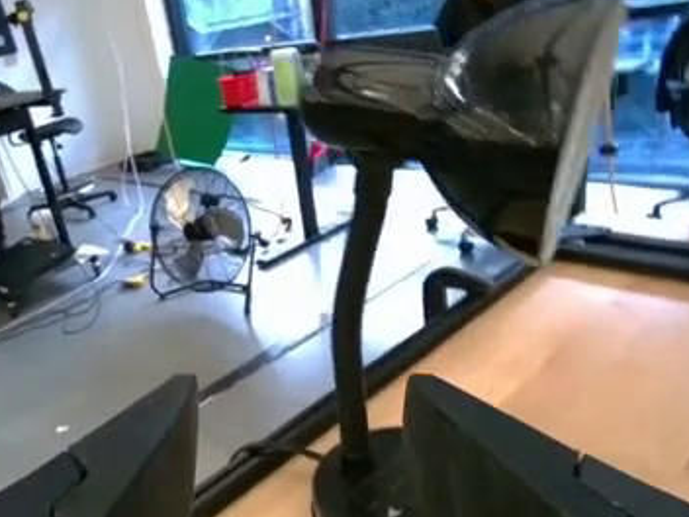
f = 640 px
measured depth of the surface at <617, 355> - 64cm
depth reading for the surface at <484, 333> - 69cm
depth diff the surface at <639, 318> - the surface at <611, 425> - 15cm
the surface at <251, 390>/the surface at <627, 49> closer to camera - The surface at <251, 390>
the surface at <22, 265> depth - 300cm
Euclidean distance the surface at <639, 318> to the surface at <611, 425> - 19cm
